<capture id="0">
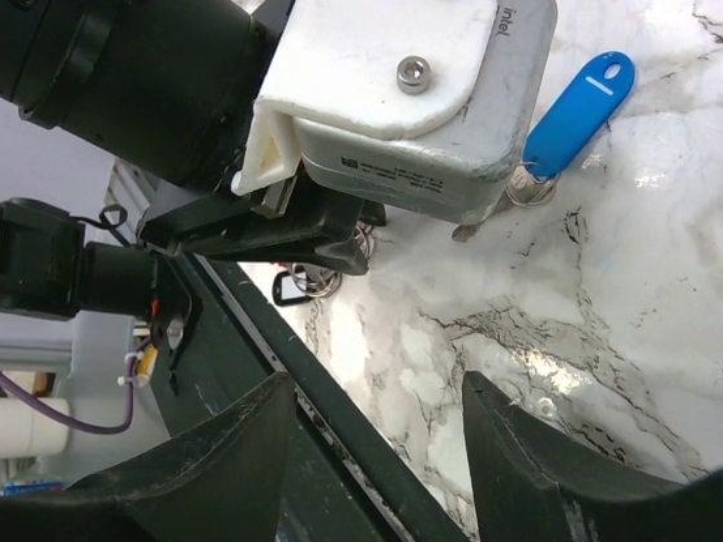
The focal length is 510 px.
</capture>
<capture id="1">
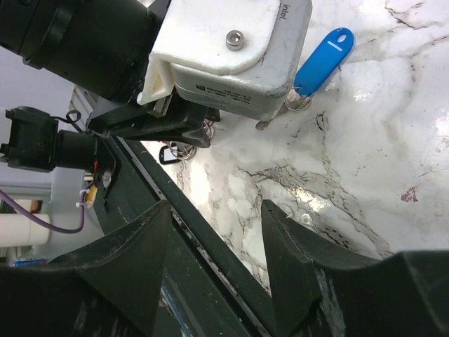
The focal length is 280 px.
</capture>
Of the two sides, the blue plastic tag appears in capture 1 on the right.
